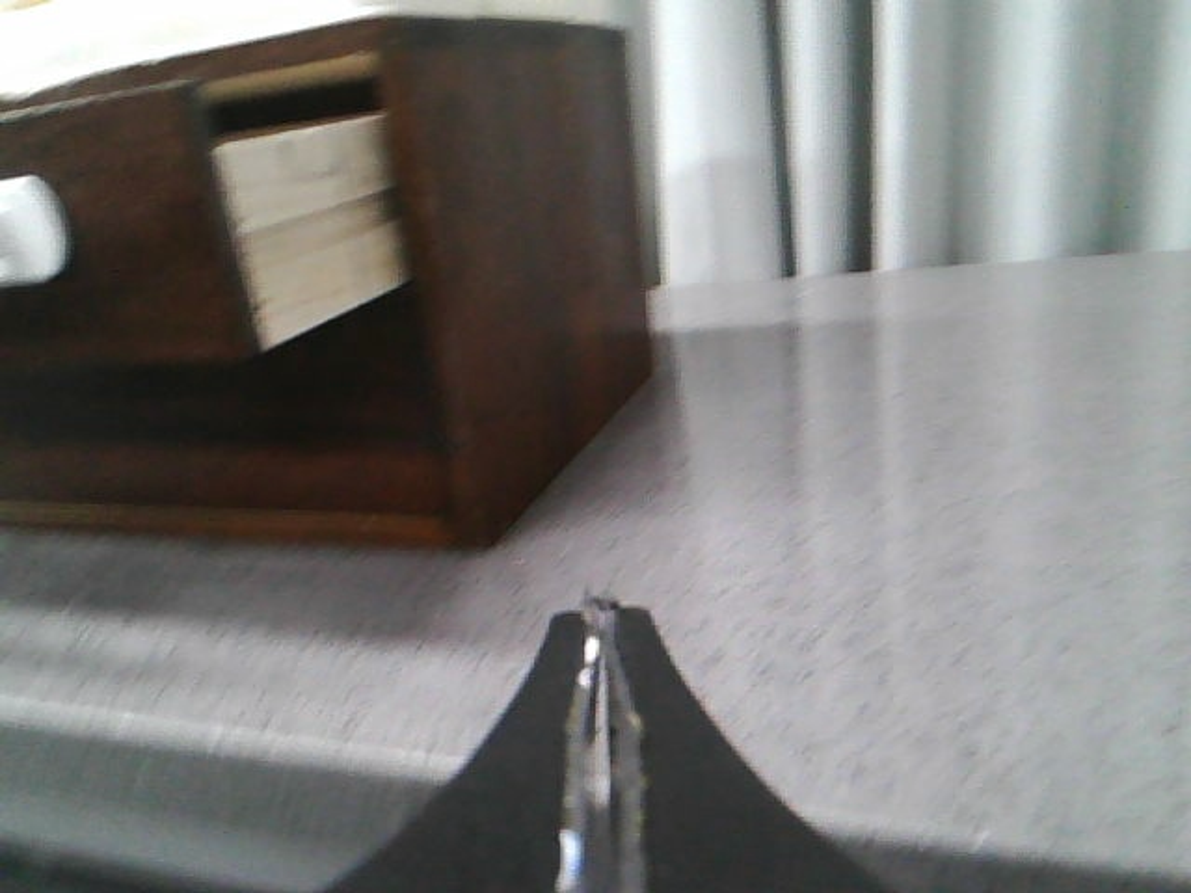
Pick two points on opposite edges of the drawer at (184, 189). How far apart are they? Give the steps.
Actual size: about 8.1 cm
Endpoints: (169, 85), (210, 359)
Size in pixels = sqrt((210 - 169)^2 + (359 - 85)^2) = 277 px
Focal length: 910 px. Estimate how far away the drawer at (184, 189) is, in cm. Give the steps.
Depth = focal length * actual size / size in pixels = 910 * 8.1 / 277 = 26.6 cm
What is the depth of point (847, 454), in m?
0.444
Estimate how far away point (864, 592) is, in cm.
32.7
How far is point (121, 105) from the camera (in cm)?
26.6
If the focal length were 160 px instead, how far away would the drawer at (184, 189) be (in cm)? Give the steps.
Depth = focal length * actual size / size in pixels = 160 * 8.1 / 277 = 4.7 cm
